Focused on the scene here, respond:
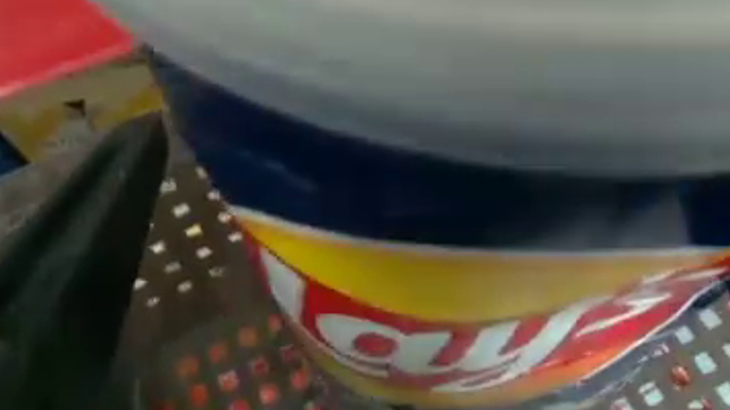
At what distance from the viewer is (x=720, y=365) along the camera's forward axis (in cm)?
22.5

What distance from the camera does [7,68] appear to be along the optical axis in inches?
5.82

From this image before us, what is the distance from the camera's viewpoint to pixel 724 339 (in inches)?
9.10

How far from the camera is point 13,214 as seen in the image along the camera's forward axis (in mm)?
174

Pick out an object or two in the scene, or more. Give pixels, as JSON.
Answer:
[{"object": "translucent plastic lid", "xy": [528, 15]}]

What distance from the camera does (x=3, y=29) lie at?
5.97 inches
